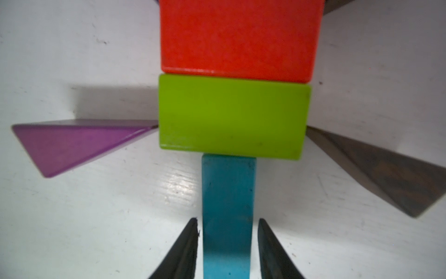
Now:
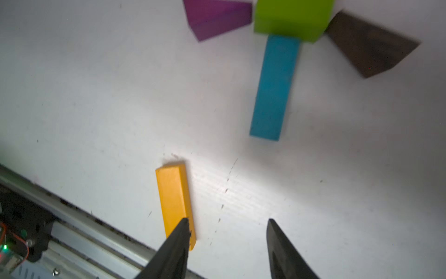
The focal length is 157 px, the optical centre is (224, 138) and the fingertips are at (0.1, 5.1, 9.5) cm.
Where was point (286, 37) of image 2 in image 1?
[233, 158]
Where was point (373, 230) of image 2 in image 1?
out of view
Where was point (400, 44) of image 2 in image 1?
[427, 183]
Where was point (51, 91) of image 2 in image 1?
out of view
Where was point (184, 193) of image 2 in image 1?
out of view
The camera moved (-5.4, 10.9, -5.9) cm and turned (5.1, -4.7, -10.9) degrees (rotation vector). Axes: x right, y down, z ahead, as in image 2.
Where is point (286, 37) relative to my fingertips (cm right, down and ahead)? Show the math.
Match in image 1: (233, 158)
Lens distortion: small
Corrected for the turn = (233, 158) rotated by (-5.1, 4.7, 10.9) degrees = (241, 175)
Parallax in y = 175 - 37 = 138 px
Pixels from centre = 175 - 138 = 37 px
Depth = (focal length * move down - pixels from centre * move ahead) / parallax = (157 * 10.9 - 37 * (-5.9)) / 138 = (1711.3 - (-218.3)) / 138 = 1929.6 / 138 = 14.0 cm
Right of the camera: about 5.6 cm
Down from the camera: about -8.4 cm
From the fingertips = (right, down, depth) - fingertips = (5.6, -8.4, 14.0) - (0.1, 5.1, 9.5) = (5.5, -13.5, 4.5) cm
Would closing now pinch that exact spot? no
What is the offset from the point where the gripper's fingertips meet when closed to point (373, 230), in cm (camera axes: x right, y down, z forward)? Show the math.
Match in image 1: out of view, so can't triangulate
Depth by eye: about 15.9 cm
Right of the camera: about 15.2 cm
Down from the camera: about 8.7 cm
From the fingertips = (right, down, depth) - fingertips = (15.2, 8.7, 15.9) - (0.1, 5.1, 9.5) = (15.1, 3.6, 6.4) cm
Would closing now pinch that exact spot? no
